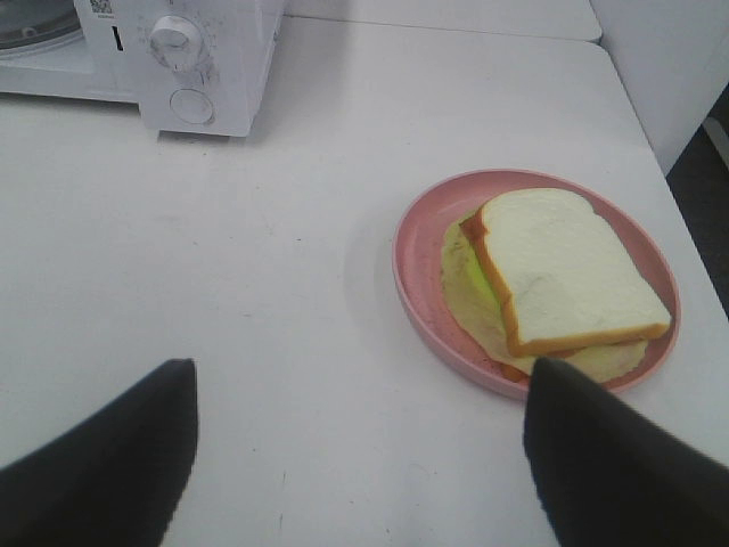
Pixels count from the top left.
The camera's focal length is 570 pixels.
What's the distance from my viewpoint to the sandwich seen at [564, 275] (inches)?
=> 15.4 in
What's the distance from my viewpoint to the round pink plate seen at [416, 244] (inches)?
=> 17.7 in
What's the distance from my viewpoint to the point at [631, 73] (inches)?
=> 24.7 in
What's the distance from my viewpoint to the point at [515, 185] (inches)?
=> 19.2 in
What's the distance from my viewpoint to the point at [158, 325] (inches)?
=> 15.9 in
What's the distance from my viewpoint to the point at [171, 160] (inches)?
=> 20.1 in
